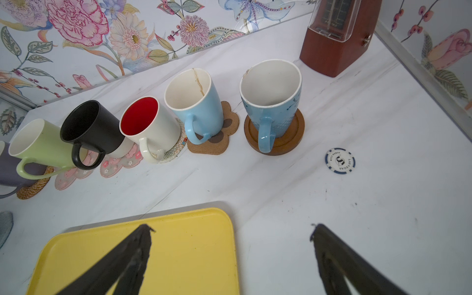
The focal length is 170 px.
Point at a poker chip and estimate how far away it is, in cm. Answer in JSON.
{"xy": [340, 161], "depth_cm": 25.8}
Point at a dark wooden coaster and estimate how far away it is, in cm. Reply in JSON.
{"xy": [288, 138], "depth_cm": 28.7}
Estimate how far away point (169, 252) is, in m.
0.264
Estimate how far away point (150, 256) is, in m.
0.269
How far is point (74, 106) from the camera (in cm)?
55.2
